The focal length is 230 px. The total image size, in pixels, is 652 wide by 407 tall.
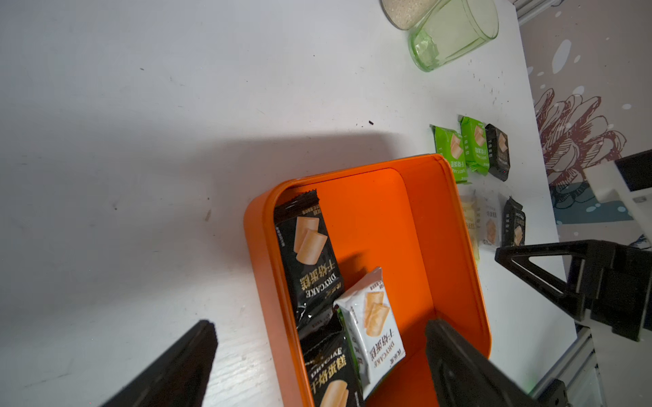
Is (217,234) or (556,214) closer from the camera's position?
(217,234)

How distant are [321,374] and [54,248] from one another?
166 mm

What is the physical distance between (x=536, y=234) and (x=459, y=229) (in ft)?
1.16

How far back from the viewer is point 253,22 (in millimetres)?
198

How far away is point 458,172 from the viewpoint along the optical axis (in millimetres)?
302

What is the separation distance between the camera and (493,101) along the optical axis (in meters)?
0.42

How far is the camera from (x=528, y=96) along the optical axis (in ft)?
1.66

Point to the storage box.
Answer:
(262,268)

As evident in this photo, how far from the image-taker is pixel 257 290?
16.9 centimetres

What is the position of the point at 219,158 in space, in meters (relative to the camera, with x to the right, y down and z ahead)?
(-0.076, -0.028, 0.170)

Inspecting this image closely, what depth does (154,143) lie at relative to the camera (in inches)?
5.94

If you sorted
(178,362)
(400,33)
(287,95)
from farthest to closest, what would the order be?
(400,33), (287,95), (178,362)

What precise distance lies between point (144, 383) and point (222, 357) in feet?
0.35

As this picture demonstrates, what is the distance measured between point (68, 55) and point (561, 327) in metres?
0.75

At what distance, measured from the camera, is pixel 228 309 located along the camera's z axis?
15.9 centimetres

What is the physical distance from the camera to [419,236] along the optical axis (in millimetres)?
260

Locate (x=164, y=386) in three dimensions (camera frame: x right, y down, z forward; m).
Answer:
(-0.045, 0.050, 0.065)

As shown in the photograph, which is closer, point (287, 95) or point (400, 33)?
point (287, 95)
